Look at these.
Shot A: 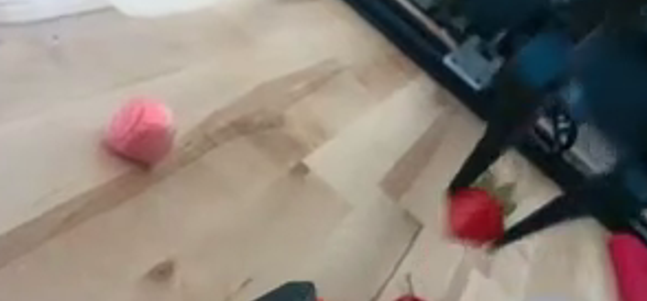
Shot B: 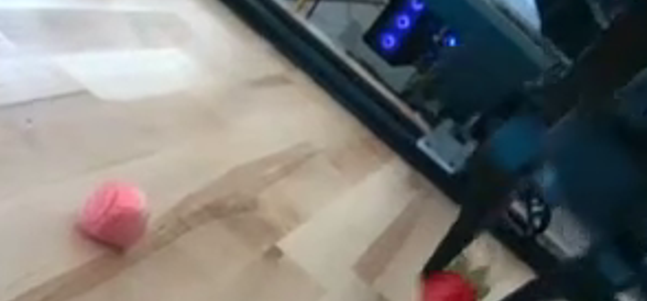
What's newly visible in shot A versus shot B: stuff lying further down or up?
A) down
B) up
A)
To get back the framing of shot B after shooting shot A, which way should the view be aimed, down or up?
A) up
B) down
A)
